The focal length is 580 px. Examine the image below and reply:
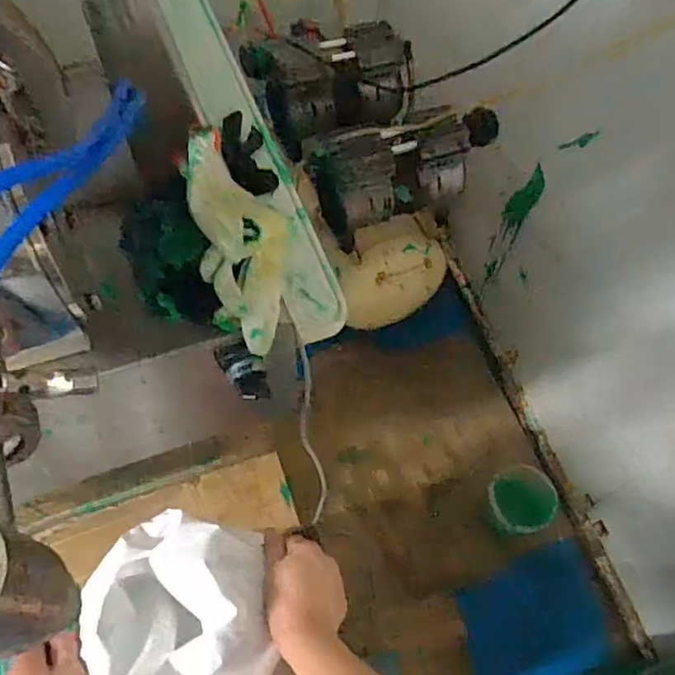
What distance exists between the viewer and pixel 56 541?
0.930 m

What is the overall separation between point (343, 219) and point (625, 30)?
1.638 feet

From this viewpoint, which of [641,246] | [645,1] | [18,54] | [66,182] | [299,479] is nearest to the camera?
[66,182]

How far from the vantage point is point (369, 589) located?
116.7cm

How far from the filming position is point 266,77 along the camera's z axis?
1.158 metres

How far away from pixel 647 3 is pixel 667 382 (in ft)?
1.778

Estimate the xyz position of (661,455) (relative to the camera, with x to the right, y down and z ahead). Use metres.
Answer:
(0.555, 0.204, 0.960)

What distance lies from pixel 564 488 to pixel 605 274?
47.5 cm

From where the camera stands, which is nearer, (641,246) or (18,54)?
(18,54)

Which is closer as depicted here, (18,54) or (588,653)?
(18,54)

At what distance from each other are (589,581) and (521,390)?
0.429m

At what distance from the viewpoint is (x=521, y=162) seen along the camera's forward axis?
3.706ft

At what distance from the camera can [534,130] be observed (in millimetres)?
1066

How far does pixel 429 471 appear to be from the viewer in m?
1.297

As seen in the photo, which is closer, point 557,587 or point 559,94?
point 559,94

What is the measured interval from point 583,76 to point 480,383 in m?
0.642

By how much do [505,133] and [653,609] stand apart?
36.75 inches

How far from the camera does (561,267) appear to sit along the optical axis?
3.760ft

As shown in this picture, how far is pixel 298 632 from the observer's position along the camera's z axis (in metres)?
0.430

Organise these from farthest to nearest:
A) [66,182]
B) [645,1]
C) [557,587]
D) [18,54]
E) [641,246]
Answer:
[557,587] > [641,246] > [645,1] > [18,54] > [66,182]

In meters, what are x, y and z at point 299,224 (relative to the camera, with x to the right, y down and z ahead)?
(-0.038, -0.117, 0.632)

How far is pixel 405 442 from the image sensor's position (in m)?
1.314

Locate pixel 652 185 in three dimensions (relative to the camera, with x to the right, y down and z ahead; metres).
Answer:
(0.471, -0.224, 0.875)
